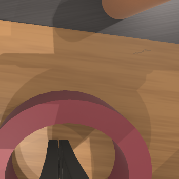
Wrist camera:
Is the distance from the camera to the surface at (14,61) smaller than the distance from the camera to the surface at (78,150)? Yes or no?
Answer:
Yes
At what distance from the camera does the surface at (68,65) appear?
Answer:
Roughly 4.8in
Taking depth into account, what's the distance between the surface at (91,21) and the surface at (78,150)?
Answer:
Roughly 3.5in
Camera-to-surface at (33,138) range?
Answer:
Roughly 5.0in
What is the distance between the camera and the surface at (30,167)?
Answer:
Roughly 5.2in
